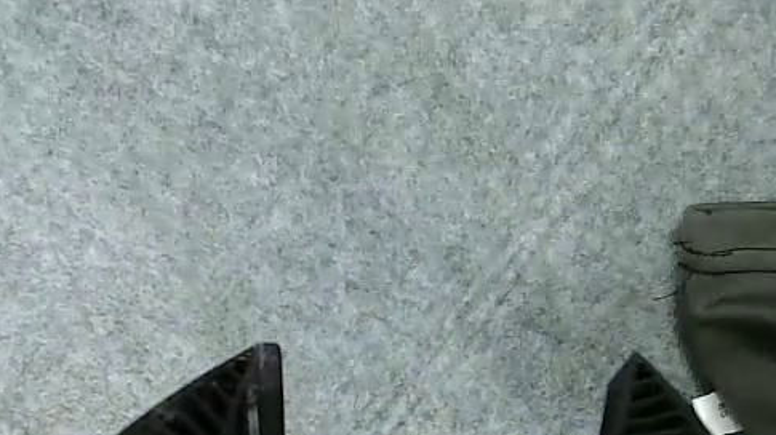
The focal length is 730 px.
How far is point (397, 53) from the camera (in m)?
0.237
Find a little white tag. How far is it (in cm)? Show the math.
Position in the image: (720, 415)
Opposite edges: (702, 397), (728, 434)
Span in pixels = sqrt((728 - 702)^2 + (434 - 397)^2) = 45 px
True span: about 1.5 cm
Depth = focal length * true span / span in pixels = 730 * 1.5 / 45 = 24.3 cm
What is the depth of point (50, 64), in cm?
24.8
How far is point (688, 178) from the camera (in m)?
0.231
